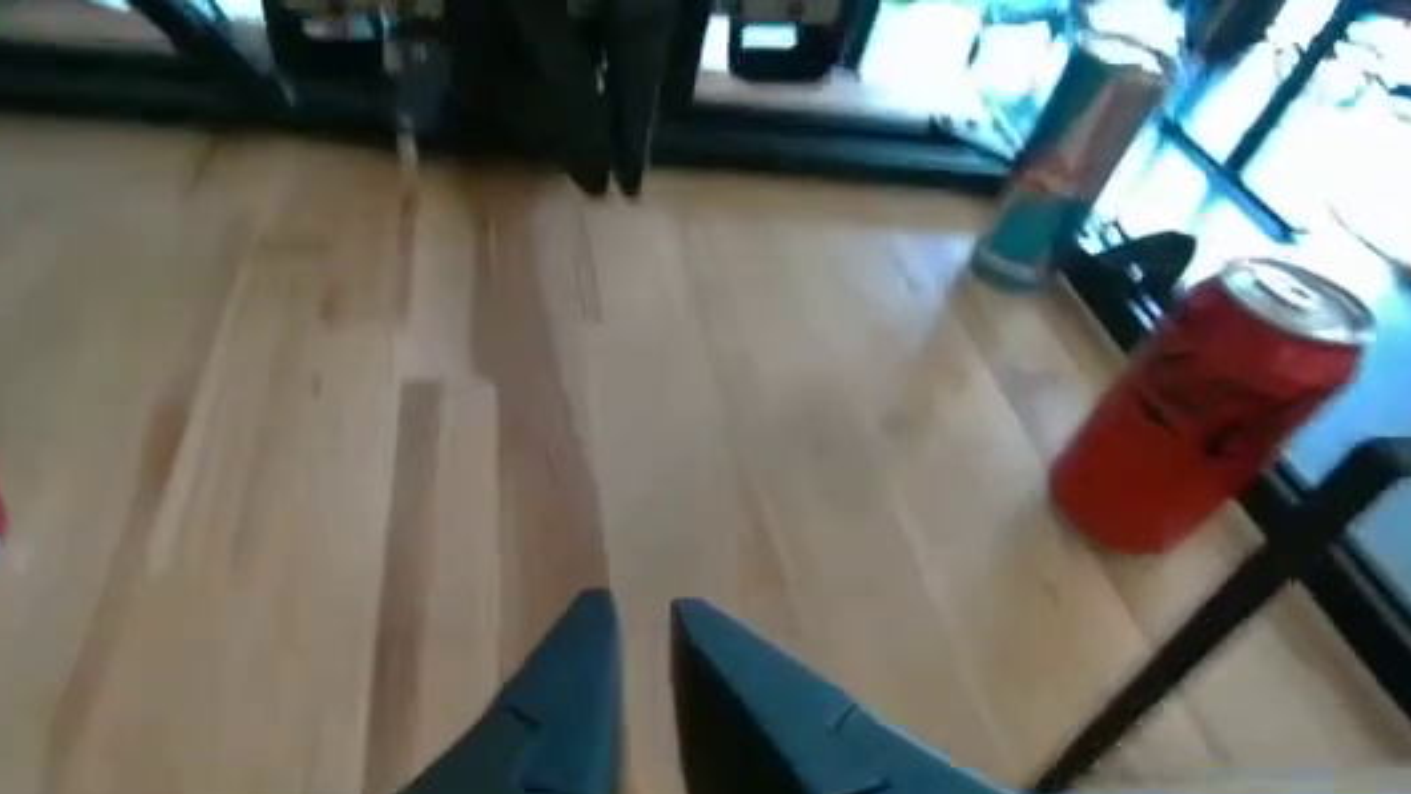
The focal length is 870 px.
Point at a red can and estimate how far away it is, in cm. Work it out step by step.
Pixel: (1244, 361)
Edge pixels: (1146, 345), (1267, 462)
Size in pixels = sqrt((1267 - 1146)^2 + (462 - 345)^2) = 168 px
Actual size ≈ 6.3 cm
Depth = focal length * actual size / size in pixels = 870 * 6.3 / 168 = 32.6 cm
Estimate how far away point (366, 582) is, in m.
0.33
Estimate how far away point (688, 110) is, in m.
0.60
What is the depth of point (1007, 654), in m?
0.34
